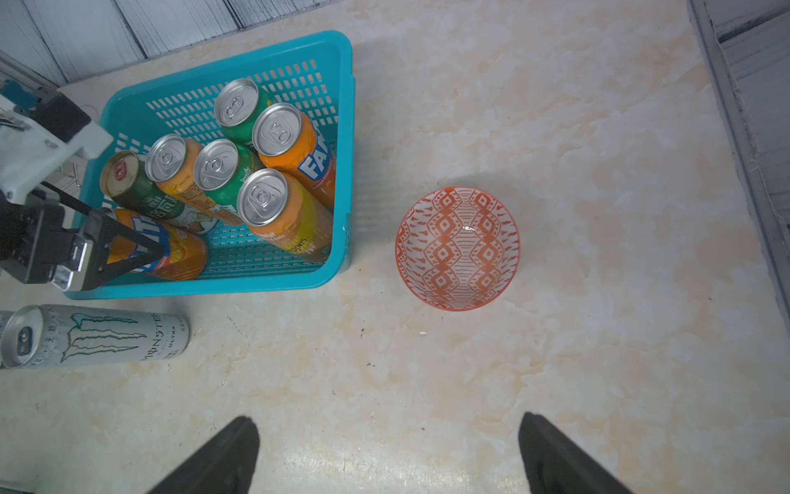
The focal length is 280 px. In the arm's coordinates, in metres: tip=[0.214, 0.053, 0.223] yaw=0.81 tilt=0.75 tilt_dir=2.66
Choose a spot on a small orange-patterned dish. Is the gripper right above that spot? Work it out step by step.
Small orange-patterned dish: at (457, 248)
Going straight down, the gripper lands at: (440, 363)
Error right in the picture ≈ 0.023 m
Error up in the picture ≈ 0.113 m
Picture right, in the arm's axes = (cos(yaw), sin(yaw)) = (cos(0.81), sin(0.81)) = (0.689, 0.724)
Picture up, in the arm's axes = (-sin(yaw), cos(yaw)) = (-0.724, 0.689)
Move = error right × picture right + error up × picture up = 0.023 × (0.689, 0.724) + 0.113 × (-0.724, 0.689) = (-0.066, 0.095) m
Goal = tip + move = (0.214, 0.053) + (-0.066, 0.095) = (0.148, 0.148) m
Distance to move = √((-0.066)² + 0.095²) = 0.116 m
Lined up (within 0.02 m)? 0.116 ≥ 0.02, so no
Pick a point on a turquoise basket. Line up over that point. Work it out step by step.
Turquoise basket: at (348, 149)
Going straight down, the gripper lands at: (440, 363)
Error right in the picture ≈ -0.068 m
Error up in the picture ≈ 0.181 m
Picture right, in the arm's axes = (cos(yaw), sin(yaw)) = (cos(0.81), sin(0.81)) = (0.689, 0.724)
Picture up, in the arm's axes = (-sin(yaw), cos(yaw)) = (-0.724, 0.689)
Move = error right × picture right + error up × picture up = -0.068 × (0.689, 0.724) + 0.181 × (-0.724, 0.689) = (-0.178, 0.075) m
Goal = tip + move = (0.214, 0.053) + (-0.178, 0.075) = (0.036, 0.128) m
Distance to move = √((-0.178)² + 0.075²) = 0.193 m
Lined up before moving (within 0.02 m)? 0.193 ≥ 0.02, so no
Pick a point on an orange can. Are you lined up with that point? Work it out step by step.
Orange can: at (179, 252)
Going straight down, the gripper lands at: (440, 363)
Error right in the picture ≈ -0.313 m
Error up in the picture ≈ 0.119 m
Picture right, in the arm's axes = (cos(yaw), sin(yaw)) = (cos(0.81), sin(0.81)) = (0.689, 0.724)
Picture up, in the arm's axes = (-sin(yaw), cos(yaw)) = (-0.724, 0.689)
Move = error right × picture right + error up × picture up = -0.313 × (0.689, 0.724) + 0.119 × (-0.724, 0.689) = (-0.302, -0.145) m
Goal = tip + move = (0.214, 0.053) + (-0.302, -0.145) = (-0.088, -0.092) m
Distance to move = √((-0.302)² + (-0.145)²) = 0.335 m
Lined up (within 0.02 m)? 0.335 ≥ 0.02, so no
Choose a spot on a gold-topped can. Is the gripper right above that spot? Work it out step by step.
Gold-topped can: at (124, 175)
Going straight down, the gripper lands at: (440, 363)
Error right in the picture ≈ -0.331 m
Error up in the picture ≈ 0.186 m
Picture right, in the arm's axes = (cos(yaw), sin(yaw)) = (cos(0.81), sin(0.81)) = (0.689, 0.724)
Picture up, in the arm's axes = (-sin(yaw), cos(yaw)) = (-0.724, 0.689)
Move = error right × picture right + error up × picture up = -0.331 × (0.689, 0.724) + 0.186 × (-0.724, 0.689) = (-0.363, -0.111) m
Goal = tip + move = (0.214, 0.053) + (-0.363, -0.111) = (-0.149, -0.058) m
Distance to move = √((-0.363)² + (-0.111)²) = 0.380 m
Lined up (within 0.02 m)? 0.380 ≥ 0.02, so no
